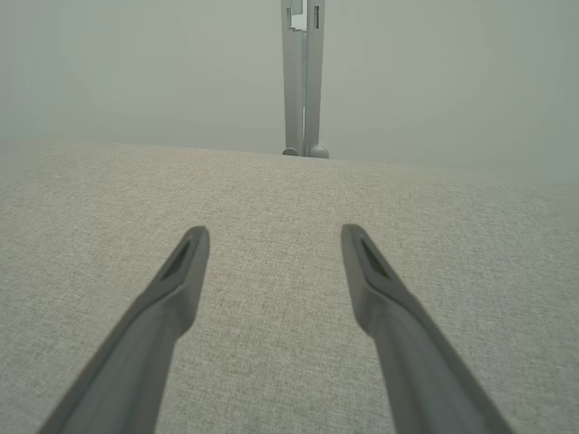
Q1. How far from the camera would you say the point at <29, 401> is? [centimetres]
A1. roughly 16.4 cm

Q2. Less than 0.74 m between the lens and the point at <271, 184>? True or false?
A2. true

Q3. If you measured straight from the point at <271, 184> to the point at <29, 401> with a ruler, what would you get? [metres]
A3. roughly 0.245 m

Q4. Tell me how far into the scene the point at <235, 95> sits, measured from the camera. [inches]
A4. roughly 25.4 in

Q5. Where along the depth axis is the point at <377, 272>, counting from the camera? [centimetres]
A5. roughly 9.0 cm

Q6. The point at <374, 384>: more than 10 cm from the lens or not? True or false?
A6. true

